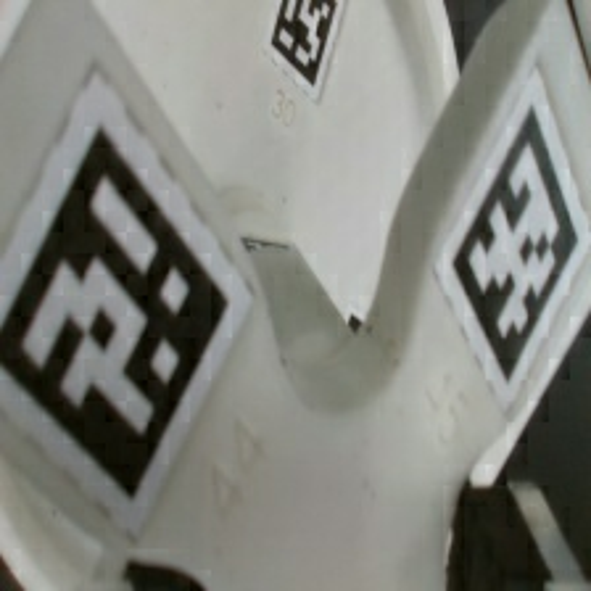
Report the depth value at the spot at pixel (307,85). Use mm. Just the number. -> 171
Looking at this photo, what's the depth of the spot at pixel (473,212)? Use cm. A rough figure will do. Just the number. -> 7
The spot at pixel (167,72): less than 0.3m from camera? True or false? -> True
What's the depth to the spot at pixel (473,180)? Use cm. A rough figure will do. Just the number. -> 7
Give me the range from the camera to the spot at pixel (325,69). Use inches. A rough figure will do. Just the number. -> 7
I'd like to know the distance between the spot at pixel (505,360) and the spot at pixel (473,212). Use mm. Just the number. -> 17
